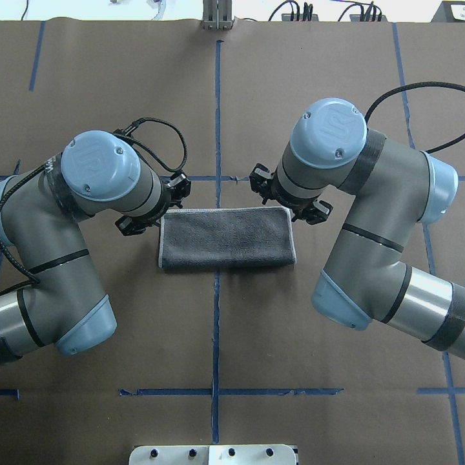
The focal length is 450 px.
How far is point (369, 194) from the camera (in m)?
0.520
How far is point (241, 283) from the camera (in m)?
0.824
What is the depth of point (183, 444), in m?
0.714
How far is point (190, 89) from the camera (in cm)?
97.3
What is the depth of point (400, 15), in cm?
119.4
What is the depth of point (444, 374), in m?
0.767
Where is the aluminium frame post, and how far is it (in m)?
(217, 14), 0.992 m
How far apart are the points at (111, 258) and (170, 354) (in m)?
0.207
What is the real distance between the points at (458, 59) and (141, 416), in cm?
99.1
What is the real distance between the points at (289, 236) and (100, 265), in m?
0.353
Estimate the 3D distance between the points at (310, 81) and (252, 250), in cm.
41.3
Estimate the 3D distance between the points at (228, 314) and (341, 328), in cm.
20.0
